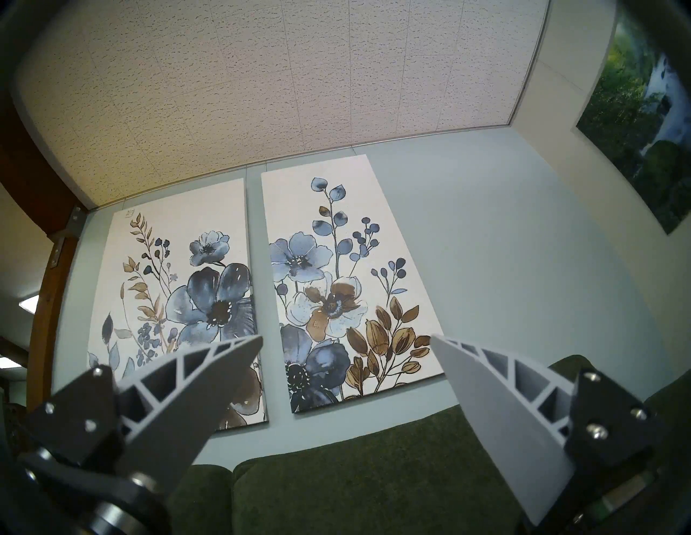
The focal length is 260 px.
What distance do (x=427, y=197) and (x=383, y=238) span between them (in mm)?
396

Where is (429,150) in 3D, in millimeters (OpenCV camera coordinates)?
(533, -740, 1578)

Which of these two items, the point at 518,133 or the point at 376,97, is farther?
the point at 518,133

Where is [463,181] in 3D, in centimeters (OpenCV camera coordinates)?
(67.3, -49.3, 143.3)

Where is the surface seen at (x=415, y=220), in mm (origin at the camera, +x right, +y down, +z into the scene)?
(353, -240, 1296)

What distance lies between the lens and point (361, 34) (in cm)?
111.0

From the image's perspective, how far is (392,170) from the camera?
1.48 meters

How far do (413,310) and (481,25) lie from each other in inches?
61.50

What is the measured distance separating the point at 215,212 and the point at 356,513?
1347 millimetres

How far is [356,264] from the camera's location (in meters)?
1.14

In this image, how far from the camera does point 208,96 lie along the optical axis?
3.863ft

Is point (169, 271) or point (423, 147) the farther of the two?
point (423, 147)

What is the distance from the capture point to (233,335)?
3.269ft

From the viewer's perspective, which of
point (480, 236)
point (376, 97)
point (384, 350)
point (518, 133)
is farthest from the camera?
point (518, 133)

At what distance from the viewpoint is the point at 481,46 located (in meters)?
1.24

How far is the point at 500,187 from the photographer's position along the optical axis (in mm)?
1415

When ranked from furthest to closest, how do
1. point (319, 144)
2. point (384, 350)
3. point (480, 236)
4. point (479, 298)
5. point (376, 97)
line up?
point (319, 144)
point (376, 97)
point (480, 236)
point (479, 298)
point (384, 350)

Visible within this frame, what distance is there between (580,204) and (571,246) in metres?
0.39

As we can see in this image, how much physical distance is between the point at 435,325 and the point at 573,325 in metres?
0.65

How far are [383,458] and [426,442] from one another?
101mm

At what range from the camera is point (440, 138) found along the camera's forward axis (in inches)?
64.57

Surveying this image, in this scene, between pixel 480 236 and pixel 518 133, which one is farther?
pixel 518 133

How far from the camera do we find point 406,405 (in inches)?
35.07
